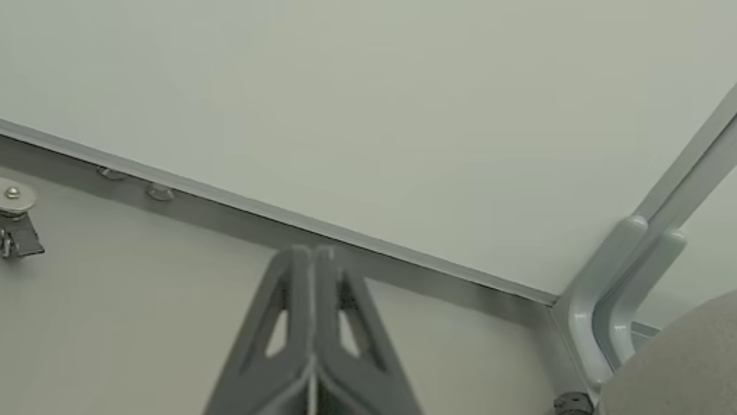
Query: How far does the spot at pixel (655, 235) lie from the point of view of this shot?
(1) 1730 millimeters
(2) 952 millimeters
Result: 2
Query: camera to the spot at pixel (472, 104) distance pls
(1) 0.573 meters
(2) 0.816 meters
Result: 2
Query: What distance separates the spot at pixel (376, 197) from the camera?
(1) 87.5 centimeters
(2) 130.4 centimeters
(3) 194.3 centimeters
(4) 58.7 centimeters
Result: 1
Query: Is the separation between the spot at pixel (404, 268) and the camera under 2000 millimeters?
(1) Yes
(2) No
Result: 1
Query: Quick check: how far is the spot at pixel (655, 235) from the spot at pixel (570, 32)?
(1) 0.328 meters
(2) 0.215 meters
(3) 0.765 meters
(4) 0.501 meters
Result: 1
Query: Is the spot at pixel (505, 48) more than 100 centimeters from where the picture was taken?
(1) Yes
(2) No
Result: 2
